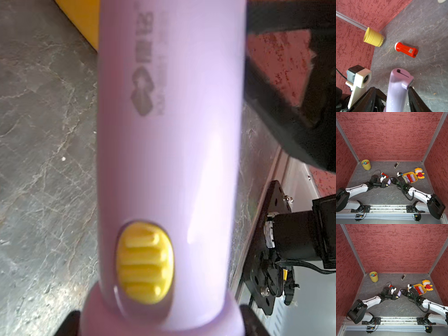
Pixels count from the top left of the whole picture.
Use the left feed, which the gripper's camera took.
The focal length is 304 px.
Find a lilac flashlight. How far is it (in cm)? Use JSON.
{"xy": [170, 116], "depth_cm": 6.1}
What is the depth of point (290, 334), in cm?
44.1
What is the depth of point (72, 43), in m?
0.25
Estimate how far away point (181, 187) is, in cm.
6.2
